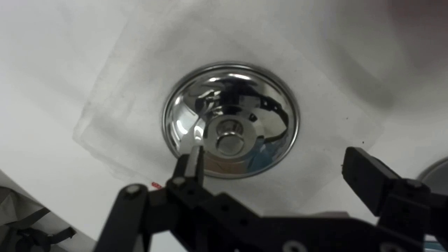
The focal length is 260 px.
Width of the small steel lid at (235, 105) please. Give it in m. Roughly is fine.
From the image, the width of the small steel lid at (235, 105) is estimated at 0.09 m.

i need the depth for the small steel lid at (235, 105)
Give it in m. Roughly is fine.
The small steel lid at (235, 105) lies at roughly 0.16 m from the camera.

